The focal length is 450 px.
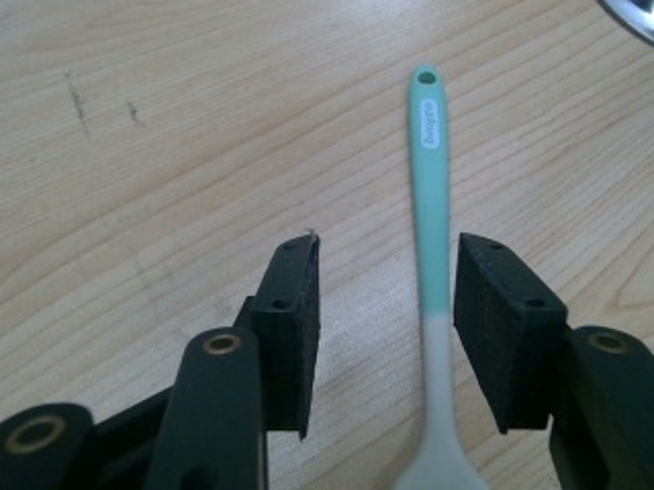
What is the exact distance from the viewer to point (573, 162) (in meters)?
0.171

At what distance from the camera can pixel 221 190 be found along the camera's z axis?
0.177 m

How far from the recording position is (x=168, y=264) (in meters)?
0.166

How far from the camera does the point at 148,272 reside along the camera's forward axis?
165mm

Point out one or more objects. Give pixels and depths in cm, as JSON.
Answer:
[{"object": "spatula", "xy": [432, 235], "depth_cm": 15.7}]

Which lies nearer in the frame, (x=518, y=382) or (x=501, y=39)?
(x=518, y=382)

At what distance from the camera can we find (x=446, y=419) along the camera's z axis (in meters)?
0.134

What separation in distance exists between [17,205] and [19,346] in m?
0.059

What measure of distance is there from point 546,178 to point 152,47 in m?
0.186

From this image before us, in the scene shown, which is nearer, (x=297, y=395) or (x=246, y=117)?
(x=297, y=395)

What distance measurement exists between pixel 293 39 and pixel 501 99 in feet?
0.324

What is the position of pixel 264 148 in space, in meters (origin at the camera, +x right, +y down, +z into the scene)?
(-0.026, -0.040, 0.184)

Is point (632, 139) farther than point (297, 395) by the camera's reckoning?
Yes

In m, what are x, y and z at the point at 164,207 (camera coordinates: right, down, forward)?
(-0.063, -0.015, 0.176)

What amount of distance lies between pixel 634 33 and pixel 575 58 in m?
0.032

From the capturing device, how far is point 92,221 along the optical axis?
0.176 m

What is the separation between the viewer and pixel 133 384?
14.9 cm

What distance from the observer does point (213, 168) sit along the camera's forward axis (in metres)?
0.182
